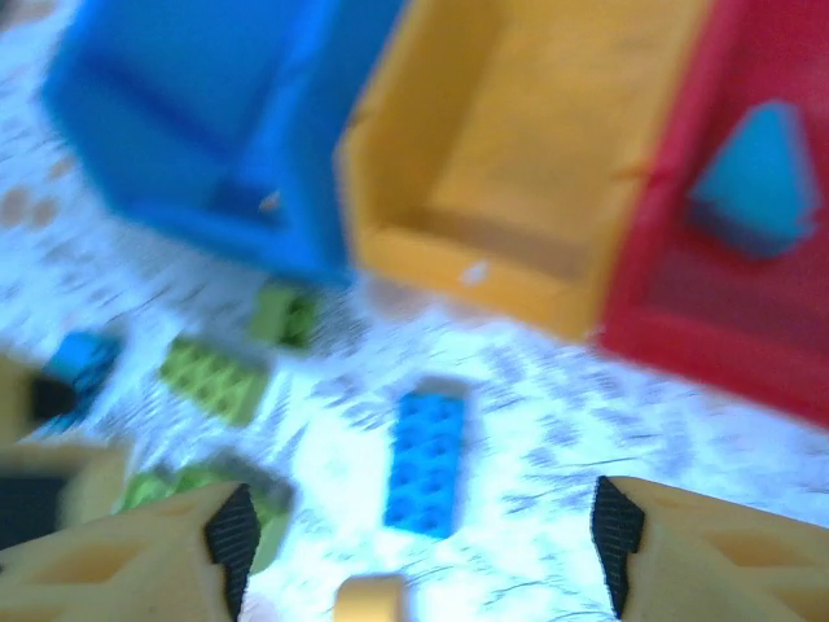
the blue lego at 430,424 max extent - 6.2 cm.
